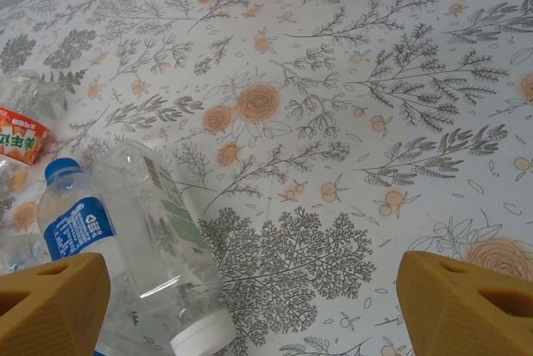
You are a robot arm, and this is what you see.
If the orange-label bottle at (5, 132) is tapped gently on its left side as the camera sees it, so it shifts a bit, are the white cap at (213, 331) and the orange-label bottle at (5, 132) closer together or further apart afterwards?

closer together

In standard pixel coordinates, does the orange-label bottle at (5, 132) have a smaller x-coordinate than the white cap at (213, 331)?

yes

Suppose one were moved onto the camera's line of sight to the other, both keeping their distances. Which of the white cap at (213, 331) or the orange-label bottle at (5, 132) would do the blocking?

the white cap

